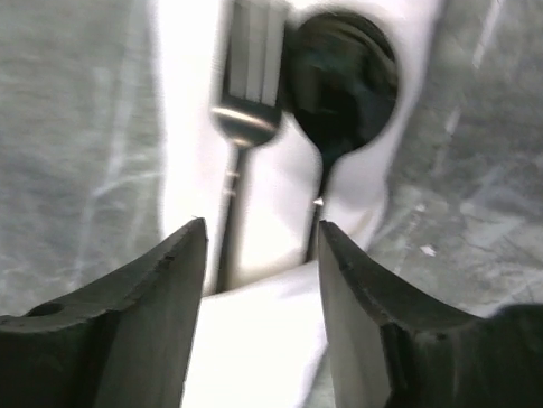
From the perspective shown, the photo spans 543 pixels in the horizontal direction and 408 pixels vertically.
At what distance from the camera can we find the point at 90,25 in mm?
183

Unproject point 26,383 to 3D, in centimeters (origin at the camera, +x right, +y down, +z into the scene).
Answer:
(-2.9, 2.1, 5.3)

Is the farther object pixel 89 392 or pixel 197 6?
pixel 197 6

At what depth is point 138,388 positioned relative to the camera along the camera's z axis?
84 millimetres

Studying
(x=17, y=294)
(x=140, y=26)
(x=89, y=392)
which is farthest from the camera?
(x=17, y=294)

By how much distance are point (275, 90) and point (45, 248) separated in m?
0.221

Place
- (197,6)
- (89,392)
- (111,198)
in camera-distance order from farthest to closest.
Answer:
(111,198) → (197,6) → (89,392)

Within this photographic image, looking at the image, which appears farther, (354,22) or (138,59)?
(138,59)

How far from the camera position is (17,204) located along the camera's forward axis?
27.9cm

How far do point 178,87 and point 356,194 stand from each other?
7.8 cm

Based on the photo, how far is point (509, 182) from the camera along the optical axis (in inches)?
5.97

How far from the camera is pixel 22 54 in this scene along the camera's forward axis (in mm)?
207

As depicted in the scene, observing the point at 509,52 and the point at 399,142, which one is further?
the point at 399,142

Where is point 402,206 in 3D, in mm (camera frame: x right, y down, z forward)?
(52, 1, 173)

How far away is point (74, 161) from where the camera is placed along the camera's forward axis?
0.235 m

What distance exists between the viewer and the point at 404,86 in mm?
129

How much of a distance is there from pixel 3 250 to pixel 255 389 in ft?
0.693

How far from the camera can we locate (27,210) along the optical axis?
278 mm

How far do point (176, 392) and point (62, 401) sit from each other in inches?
2.29

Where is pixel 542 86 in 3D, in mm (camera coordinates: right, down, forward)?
(83, -36, 131)

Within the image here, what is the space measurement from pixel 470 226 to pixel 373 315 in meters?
0.110

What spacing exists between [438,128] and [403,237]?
0.050 m

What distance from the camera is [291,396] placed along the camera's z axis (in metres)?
0.237
